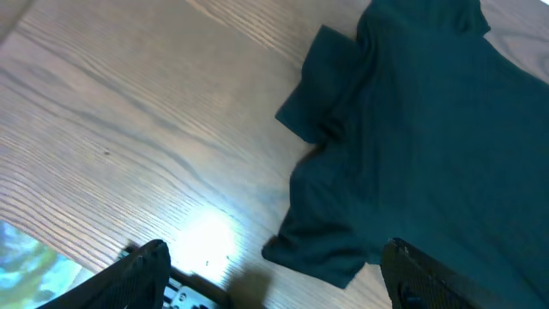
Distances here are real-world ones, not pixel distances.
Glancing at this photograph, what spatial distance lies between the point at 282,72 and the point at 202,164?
20.3cm

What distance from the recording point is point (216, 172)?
450mm

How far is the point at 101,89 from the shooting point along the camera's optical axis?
452mm

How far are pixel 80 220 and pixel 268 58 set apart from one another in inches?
15.61

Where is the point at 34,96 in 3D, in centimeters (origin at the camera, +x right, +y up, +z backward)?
(-39.1, 9.4, -44.6)

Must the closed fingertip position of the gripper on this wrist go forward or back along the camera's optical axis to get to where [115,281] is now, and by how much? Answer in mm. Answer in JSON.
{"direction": "back", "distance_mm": 30}

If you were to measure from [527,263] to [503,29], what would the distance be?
0.409m

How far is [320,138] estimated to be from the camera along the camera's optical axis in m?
0.462

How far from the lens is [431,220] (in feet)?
1.488

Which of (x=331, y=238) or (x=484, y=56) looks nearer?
(x=331, y=238)

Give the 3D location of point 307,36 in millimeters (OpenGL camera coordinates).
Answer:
(54, 204, -480)

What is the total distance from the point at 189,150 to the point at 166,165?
42 mm

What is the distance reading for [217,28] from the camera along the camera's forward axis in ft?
1.551

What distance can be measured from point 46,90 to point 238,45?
321 millimetres

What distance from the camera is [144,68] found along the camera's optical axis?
0.460 m

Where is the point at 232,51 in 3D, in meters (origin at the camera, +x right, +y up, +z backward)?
(-0.073, 0.173, -0.470)

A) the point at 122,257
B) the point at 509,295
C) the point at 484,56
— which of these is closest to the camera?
the point at 122,257

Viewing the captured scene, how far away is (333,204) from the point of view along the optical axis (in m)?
0.439

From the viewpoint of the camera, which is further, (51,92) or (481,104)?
(481,104)

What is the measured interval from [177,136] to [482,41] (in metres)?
0.563

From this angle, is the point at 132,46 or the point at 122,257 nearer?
the point at 122,257

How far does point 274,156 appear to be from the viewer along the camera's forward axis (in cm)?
45.7

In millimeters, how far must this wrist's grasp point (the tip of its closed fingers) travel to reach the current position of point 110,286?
49

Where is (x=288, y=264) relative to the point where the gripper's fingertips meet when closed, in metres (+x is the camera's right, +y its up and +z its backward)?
(0.020, -0.137, -0.335)

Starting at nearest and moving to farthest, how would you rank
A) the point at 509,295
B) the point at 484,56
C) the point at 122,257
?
the point at 122,257, the point at 509,295, the point at 484,56

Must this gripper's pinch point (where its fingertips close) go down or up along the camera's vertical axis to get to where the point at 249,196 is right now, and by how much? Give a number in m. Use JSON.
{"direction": "down", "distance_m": 0.034}

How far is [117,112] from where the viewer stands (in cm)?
45.0
